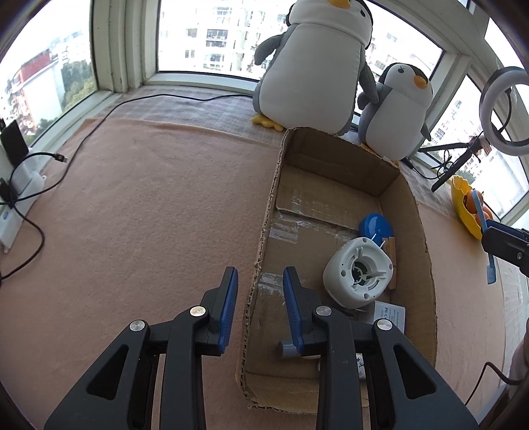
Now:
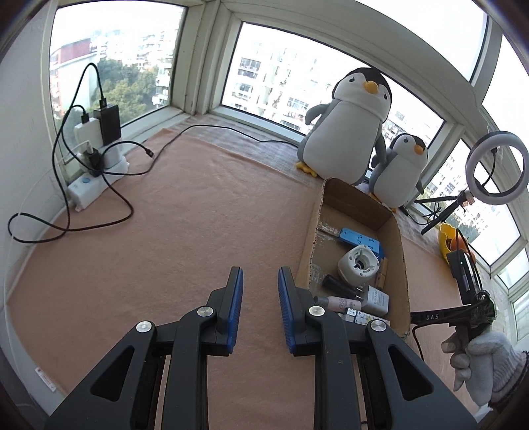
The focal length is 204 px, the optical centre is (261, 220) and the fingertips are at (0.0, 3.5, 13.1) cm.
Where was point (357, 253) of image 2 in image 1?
[353, 256]
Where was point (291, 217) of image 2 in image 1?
[241, 199]
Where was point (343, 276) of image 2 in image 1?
[333, 300]
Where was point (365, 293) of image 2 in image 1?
[370, 312]
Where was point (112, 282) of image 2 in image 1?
[38, 335]
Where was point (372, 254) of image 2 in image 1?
[379, 251]
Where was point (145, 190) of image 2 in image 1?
[56, 207]
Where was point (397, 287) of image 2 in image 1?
[418, 291]
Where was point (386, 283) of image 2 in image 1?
[400, 281]
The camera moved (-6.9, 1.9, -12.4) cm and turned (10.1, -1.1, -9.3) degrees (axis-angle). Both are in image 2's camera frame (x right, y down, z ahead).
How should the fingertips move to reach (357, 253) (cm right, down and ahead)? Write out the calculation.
In image 1: (353, 256)
Lens distortion: small
Corrected for the turn = (353, 256) rotated by (-10.1, 1.1, 9.3) degrees = (353, 311)
Disparity in y = 311 - 253 = 58 px
Pixels from centre = 311 - 220 = 91 px
Depth = (focal length * move down - pixels from centre * move ahead) / disparity = (204 * 1.9 - 91 * (-12.4)) / 58 = (387.6 - (-1128.4)) / 58 = 1516 / 58 = 26.1 cm
Right of the camera ~ 13.5 cm
Down from the camera ~ 4.6 cm
Offset = (right, down, depth) - fingertips = (13.5, 4.6, 26.1) - (0.0, 3.5, 13.1) = (13.5, 1.1, 13.0) cm
Would the fingertips close on that exact spot? no
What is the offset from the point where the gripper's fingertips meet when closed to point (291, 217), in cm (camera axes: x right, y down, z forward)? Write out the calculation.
In image 1: (241, 199)
Lens distortion: small
Corrected for the turn = (241, 199) rotated by (-10.1, 1.1, 9.3) degrees = (246, 232)
Disparity in x = 246 - 291 = -45 px
Pixels from centre = 246 - 261 = -15 px
Depth = (focal length * move right - pixels from centre * move ahead) / disparity = (204 * (-6.9) - (-15) * (-12.4)) / (-45) = (-1407.6 - 186) / (-45) = -1593.6 / (-45) = 35.4 cm
Right of the camera = (x - centre x) * depth / focal length = (291 - 261) * 35.4 / 204 = 5.2 cm
Down from the camera = (y - centre y) * depth / focal length = (217 - 220) * 35.4 / 204 = -0.5 cm
Offset = (right, down, depth) - fingertips = (5.2, -0.5, 35.4) - (0.0, 3.5, 13.1) = (5.2, -4.0, 22.3) cm
Would the fingertips close on that exact spot? no
